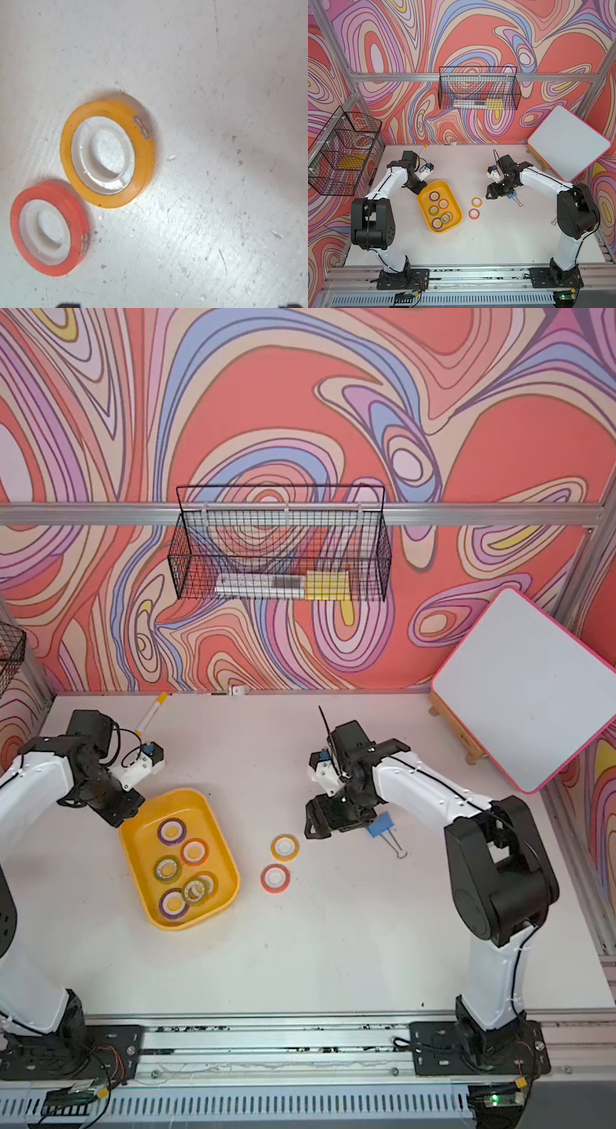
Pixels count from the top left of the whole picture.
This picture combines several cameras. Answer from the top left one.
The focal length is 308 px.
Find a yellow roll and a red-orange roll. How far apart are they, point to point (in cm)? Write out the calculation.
Yellow roll: pixel (113, 197), depth ≈ 16.5 cm
Red-orange roll: pixel (52, 266), depth ≈ 19.0 cm
Gap in the image plane ≈ 6.2 cm
Depth gap = 19.0 - 16.5 = 2.5 cm
Straight-line distance = sqrt(gap in the image plane^2 + depth gap^2) = sqrt(6.2^2 + 2.5^2) = 6.7 cm
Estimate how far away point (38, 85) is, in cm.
17.7
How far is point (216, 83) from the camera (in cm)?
14.3
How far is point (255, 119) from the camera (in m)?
0.140
